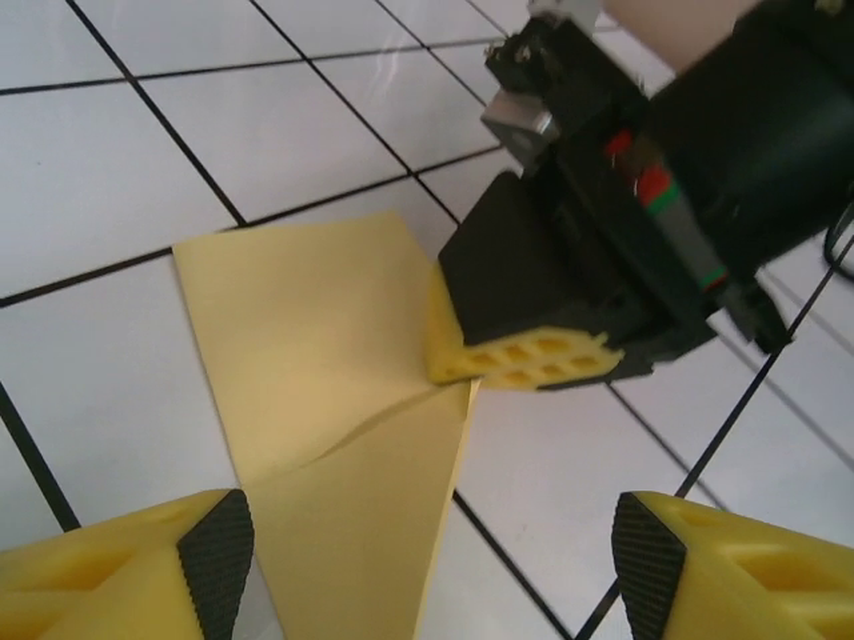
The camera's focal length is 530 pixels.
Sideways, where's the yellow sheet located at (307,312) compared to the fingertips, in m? 0.048 m to the left.
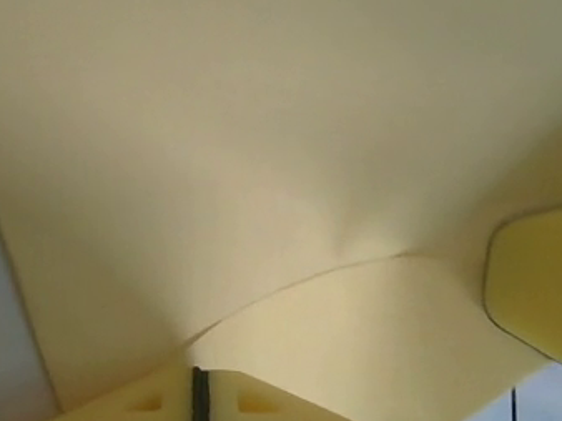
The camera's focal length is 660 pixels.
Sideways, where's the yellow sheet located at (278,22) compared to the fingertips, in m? 0.012 m to the right.
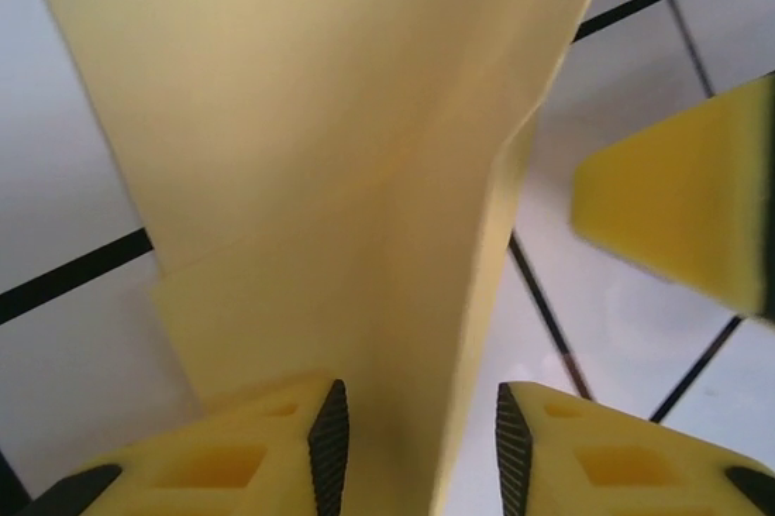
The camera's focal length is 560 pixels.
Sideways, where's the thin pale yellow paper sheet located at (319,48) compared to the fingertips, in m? 0.021 m to the left.
